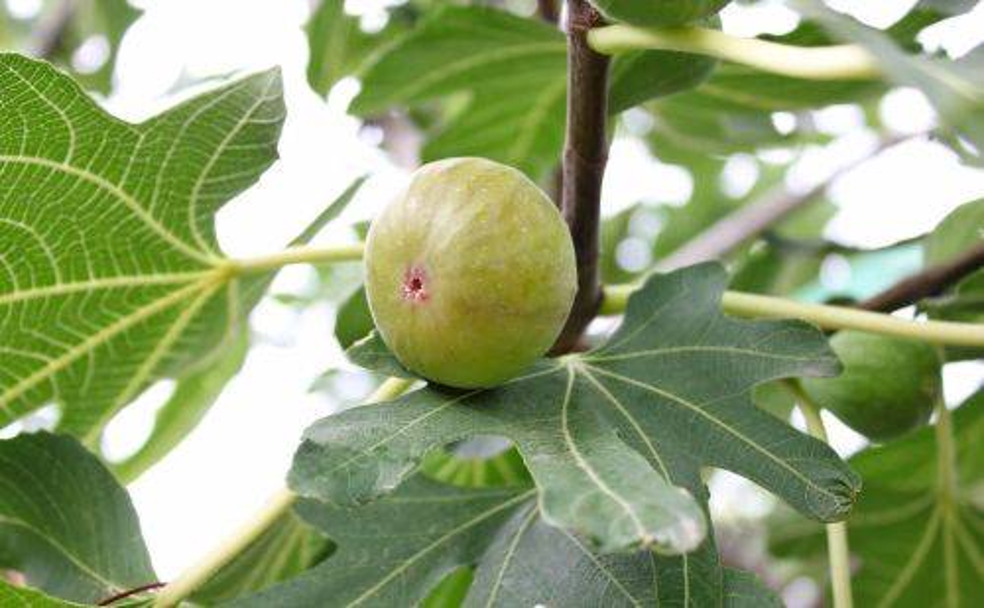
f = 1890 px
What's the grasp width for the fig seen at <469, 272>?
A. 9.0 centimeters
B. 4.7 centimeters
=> B.
